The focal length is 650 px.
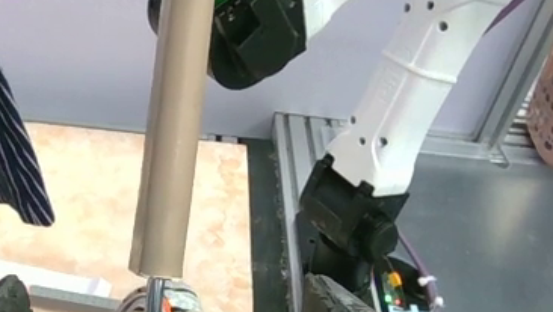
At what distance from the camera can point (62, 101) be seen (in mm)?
895

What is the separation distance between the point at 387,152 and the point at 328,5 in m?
0.203

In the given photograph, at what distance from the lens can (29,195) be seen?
0.350m

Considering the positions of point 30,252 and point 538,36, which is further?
point 538,36

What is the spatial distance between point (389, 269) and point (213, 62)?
0.427 m

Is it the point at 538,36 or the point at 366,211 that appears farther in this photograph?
the point at 538,36

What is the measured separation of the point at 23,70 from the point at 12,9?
0.088 m

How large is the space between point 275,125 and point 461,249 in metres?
0.291

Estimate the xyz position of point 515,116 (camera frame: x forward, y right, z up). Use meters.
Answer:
(0.949, 0.315, 0.050)

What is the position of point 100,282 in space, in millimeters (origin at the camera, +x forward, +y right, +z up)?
(606, -170, -122)

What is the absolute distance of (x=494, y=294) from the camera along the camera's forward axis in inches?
28.76

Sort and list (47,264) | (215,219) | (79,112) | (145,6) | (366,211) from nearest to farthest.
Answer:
1. (366,211)
2. (47,264)
3. (215,219)
4. (145,6)
5. (79,112)

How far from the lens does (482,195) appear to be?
0.877 meters

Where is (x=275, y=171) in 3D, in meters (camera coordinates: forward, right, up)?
(0.850, -0.004, -0.020)

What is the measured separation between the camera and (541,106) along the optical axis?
967mm

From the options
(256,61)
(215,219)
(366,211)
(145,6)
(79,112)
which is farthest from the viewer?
(79,112)

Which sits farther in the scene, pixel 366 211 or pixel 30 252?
pixel 30 252

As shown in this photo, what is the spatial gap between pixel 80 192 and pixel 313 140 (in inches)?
12.93

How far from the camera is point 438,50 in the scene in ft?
1.783

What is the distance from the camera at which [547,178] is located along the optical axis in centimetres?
93.2

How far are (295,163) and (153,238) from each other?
72.3 centimetres

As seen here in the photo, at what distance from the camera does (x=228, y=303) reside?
65.0 centimetres

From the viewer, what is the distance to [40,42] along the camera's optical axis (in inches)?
33.10
